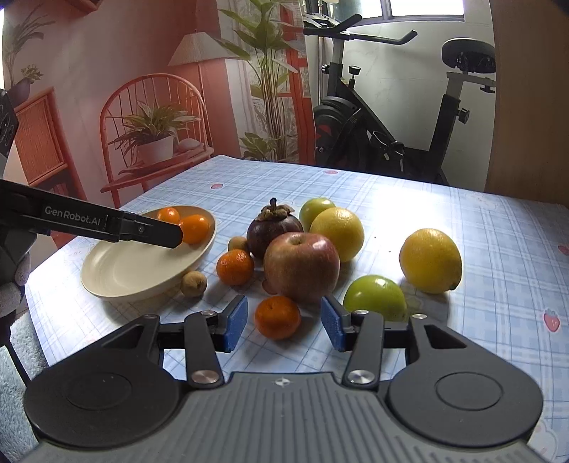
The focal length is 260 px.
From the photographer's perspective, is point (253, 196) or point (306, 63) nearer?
point (253, 196)

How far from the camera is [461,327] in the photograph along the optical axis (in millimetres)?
180

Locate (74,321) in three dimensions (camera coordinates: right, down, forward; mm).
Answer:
(-249, 103, 234)

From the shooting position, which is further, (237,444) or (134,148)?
(134,148)

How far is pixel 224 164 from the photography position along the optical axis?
627mm

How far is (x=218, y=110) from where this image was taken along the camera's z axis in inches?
36.52

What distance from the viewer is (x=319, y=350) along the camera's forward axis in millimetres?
193

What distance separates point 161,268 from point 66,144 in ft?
2.524

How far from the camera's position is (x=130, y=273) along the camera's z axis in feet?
0.979

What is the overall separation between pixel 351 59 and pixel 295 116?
1.841 ft

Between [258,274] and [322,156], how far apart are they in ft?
3.805

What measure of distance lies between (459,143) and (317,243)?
1.158 meters

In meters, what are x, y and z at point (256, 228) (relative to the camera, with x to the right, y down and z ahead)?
(-0.025, -0.007, 0.268)

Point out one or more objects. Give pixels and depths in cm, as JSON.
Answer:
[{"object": "potted plant", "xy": [153, 142], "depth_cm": 84.4}, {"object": "cream plate", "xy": [132, 266], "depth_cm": 30.9}, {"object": "red apple", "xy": [301, 265], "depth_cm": 20.3}, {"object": "mandarin", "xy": [235, 266], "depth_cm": 25.1}, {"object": "lemon", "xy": [430, 259], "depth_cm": 19.8}, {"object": "dark mangosteen", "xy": [275, 228], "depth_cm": 25.9}]

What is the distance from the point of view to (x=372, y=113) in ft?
3.320

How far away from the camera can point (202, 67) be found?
2.672 ft

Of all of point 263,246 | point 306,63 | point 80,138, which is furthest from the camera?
point 306,63

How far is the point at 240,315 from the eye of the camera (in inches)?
4.59
